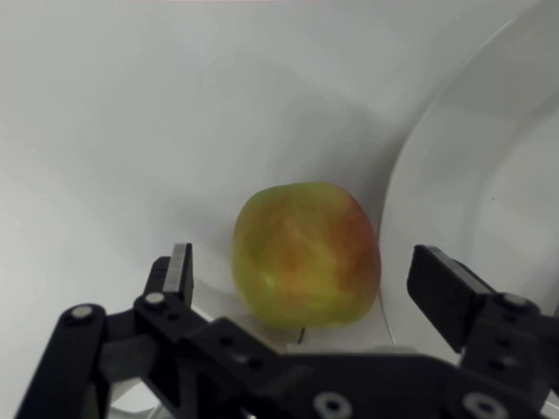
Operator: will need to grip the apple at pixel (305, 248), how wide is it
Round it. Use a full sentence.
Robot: To fit around the apple at pixel (305, 248), the fingers should spread 6 cm.
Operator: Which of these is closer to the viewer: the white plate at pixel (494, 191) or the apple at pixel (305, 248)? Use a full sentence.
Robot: For the white plate at pixel (494, 191) versus the apple at pixel (305, 248), closer to the camera is the apple.
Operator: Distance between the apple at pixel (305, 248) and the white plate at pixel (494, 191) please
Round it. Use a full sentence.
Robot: Taking depth into account, the apple at pixel (305, 248) and the white plate at pixel (494, 191) are 10 cm apart.
